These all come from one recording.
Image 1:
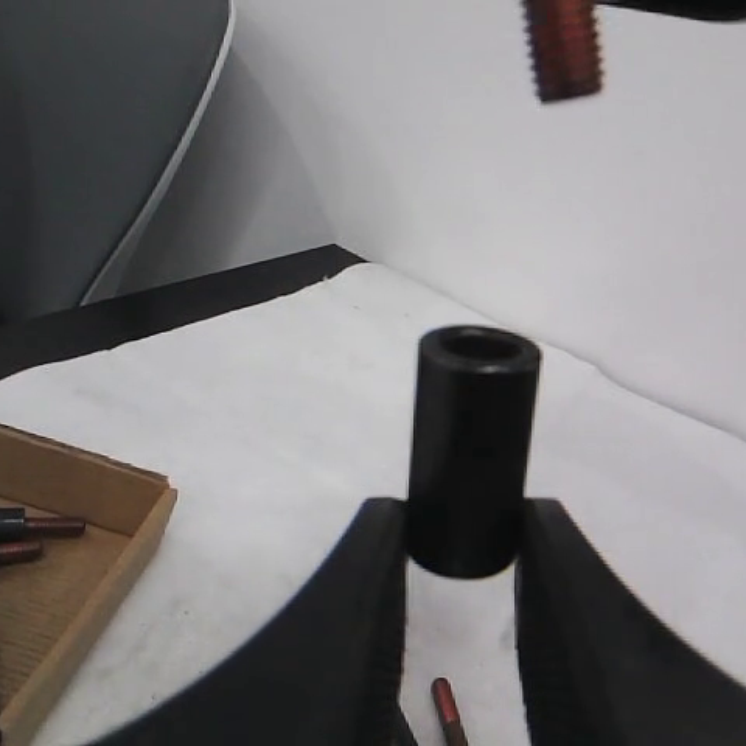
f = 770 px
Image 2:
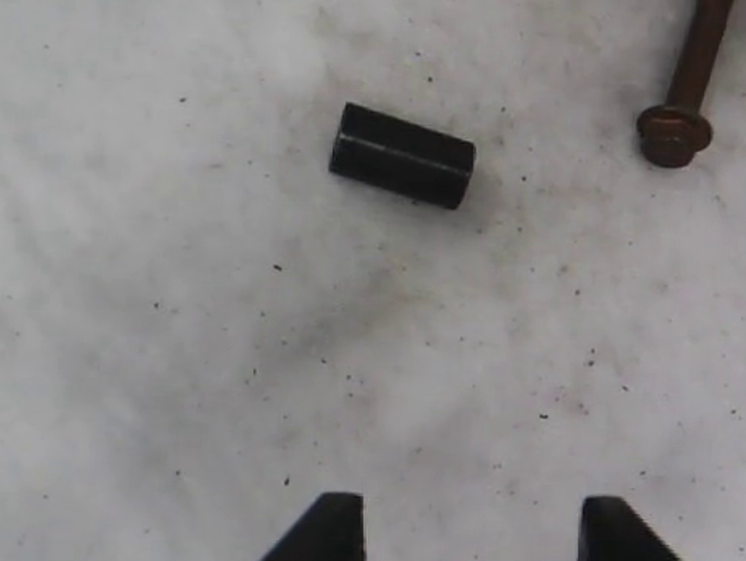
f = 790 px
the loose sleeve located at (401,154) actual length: 33 mm.
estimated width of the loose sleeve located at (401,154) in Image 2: 17 mm.
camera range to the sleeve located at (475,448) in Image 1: 107 mm.
